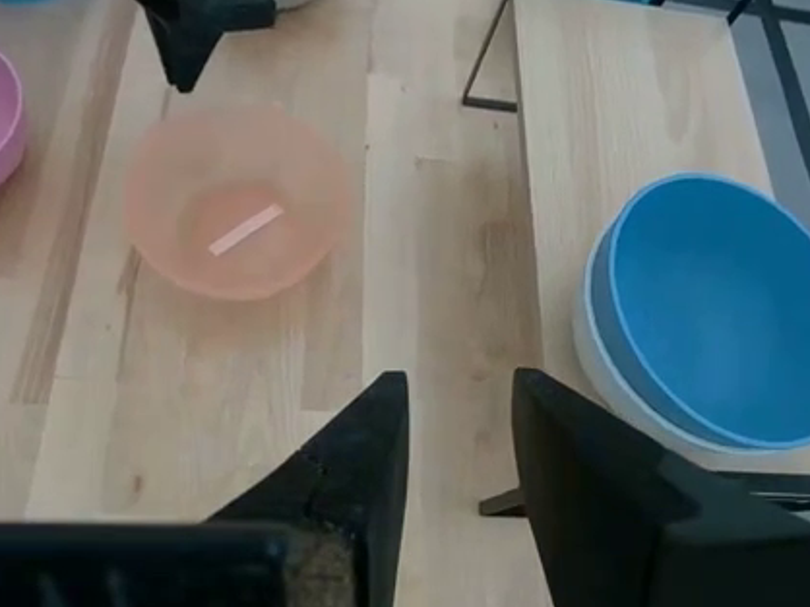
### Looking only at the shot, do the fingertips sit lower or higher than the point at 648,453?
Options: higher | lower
higher

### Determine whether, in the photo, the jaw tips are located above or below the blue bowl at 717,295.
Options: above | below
below

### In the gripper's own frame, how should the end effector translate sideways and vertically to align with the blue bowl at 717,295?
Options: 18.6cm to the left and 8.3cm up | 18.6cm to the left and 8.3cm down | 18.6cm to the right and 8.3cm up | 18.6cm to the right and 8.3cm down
18.6cm to the right and 8.3cm down

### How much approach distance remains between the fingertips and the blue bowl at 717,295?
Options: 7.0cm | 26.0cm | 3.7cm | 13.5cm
26.0cm

